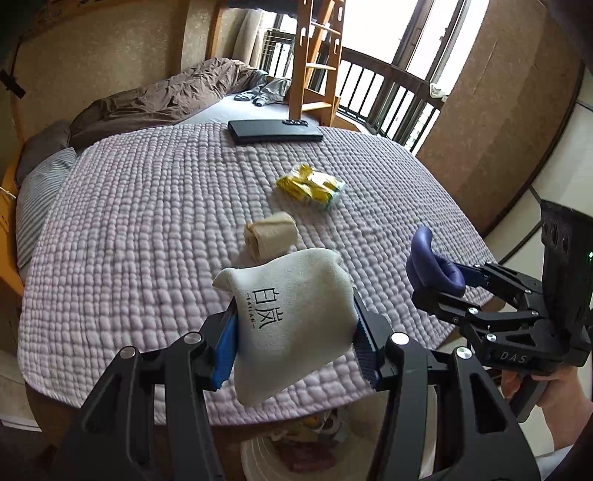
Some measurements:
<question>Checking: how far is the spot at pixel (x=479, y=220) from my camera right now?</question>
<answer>0.870 meters or so.</answer>
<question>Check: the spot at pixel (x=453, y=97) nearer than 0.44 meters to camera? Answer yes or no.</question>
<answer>no</answer>
